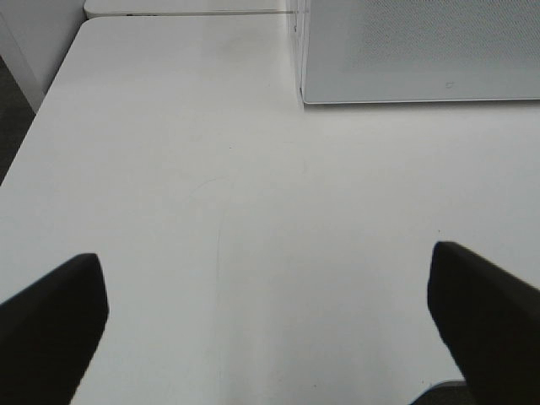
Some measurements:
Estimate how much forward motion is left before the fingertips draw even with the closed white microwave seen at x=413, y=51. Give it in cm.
39.6 centimeters more.

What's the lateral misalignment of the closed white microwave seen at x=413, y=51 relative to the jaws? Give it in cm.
Probably 17.1 centimeters right.

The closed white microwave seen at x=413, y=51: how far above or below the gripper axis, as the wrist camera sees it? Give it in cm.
4.5 centimeters up.

